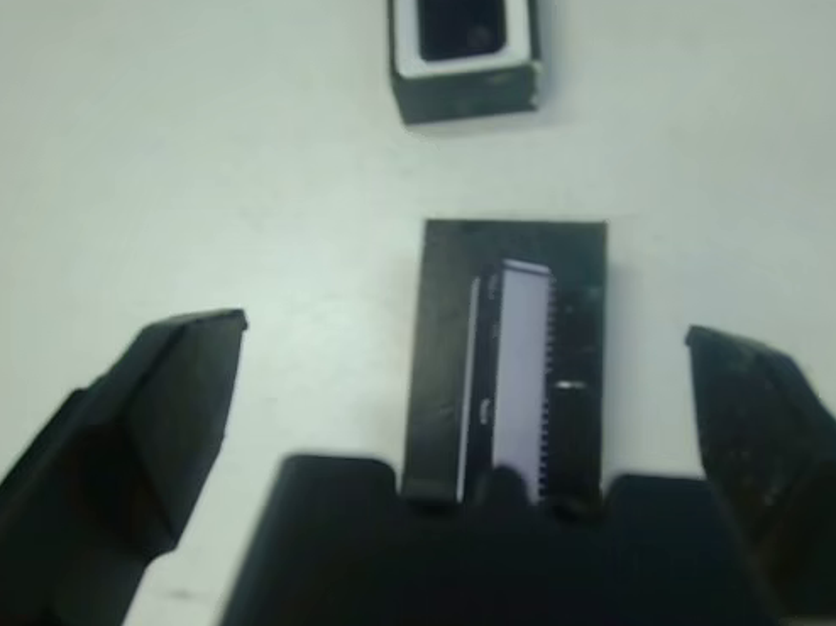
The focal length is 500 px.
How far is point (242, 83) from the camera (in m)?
0.212
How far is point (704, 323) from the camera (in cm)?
16.8
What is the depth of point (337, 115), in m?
0.203
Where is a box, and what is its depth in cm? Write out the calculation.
Position in the image: (462, 22)
Endpoints: (389, 45), (538, 40)
Apparent span = √((538 - 389)² + (45 - 40)²) = 149 px
Actual span ≈ 5.6 cm
Distance = focal length · actual span / apparent span = 500 · 5.6 / 149 = 18.8 cm
